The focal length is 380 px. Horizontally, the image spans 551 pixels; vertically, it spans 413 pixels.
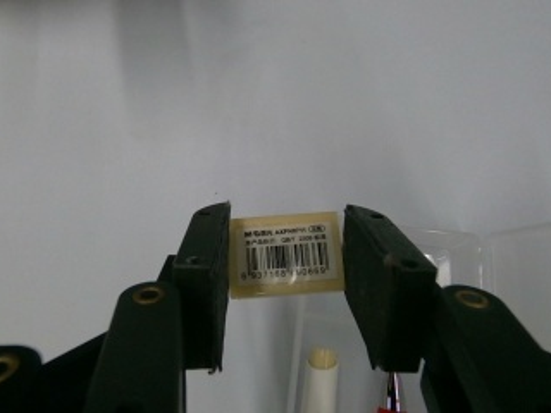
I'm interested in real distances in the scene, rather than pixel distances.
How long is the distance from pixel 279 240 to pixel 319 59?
0.153 metres

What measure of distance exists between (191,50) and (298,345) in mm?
167

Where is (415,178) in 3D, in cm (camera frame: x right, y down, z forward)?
(7.0, -1.4, 19.2)

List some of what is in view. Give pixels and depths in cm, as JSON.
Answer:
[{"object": "barcoded eraser", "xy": [284, 255], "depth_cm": 9.3}]

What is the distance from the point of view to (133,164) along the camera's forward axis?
0.186m

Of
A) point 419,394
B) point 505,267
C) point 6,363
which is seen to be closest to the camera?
point 6,363

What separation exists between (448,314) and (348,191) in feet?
0.427

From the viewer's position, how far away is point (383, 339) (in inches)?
2.65

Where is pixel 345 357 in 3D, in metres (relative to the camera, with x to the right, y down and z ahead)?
(0.029, 0.064, 0.162)

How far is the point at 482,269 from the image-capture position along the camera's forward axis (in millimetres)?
178

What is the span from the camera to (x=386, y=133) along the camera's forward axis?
7.85 inches

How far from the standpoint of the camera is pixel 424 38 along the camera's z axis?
8.75 inches

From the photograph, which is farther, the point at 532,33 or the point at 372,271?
the point at 532,33

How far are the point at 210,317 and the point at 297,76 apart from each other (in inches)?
6.75

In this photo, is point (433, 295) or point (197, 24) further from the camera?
point (197, 24)

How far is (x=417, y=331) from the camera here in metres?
0.067

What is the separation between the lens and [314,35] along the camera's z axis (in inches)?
8.64

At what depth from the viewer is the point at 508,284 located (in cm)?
17.6
